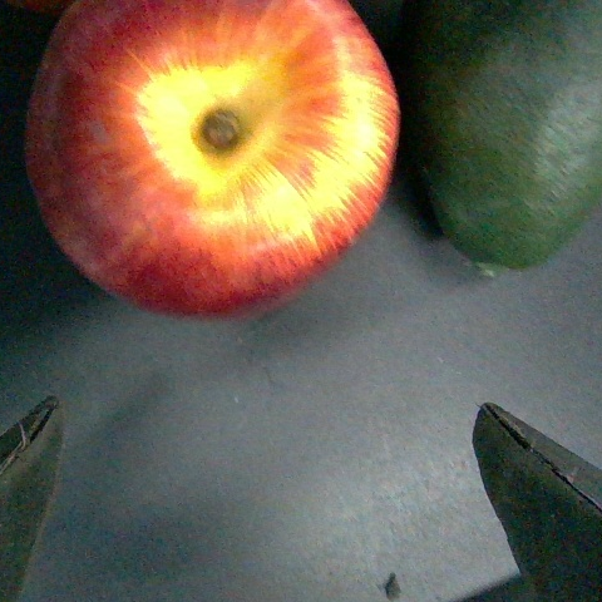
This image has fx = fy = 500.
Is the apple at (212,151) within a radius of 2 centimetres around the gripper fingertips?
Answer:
no
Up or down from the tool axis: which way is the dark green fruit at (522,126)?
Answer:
up
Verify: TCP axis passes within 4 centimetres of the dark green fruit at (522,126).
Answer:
no
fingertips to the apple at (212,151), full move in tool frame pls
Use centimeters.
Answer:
left: 1.1 / up: 4.9 / forward: 1.6
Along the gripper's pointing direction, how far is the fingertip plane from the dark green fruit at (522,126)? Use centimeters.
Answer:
4.7
